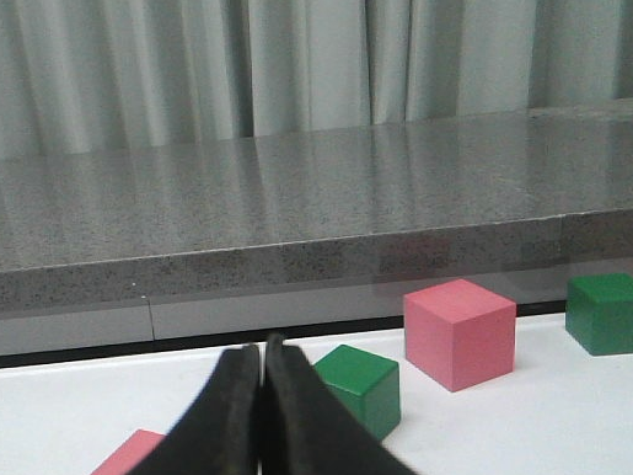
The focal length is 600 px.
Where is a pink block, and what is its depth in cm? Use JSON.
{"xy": [460, 325], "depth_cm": 44.1}
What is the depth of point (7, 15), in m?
1.11
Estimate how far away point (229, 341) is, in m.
0.57
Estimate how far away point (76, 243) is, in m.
0.59
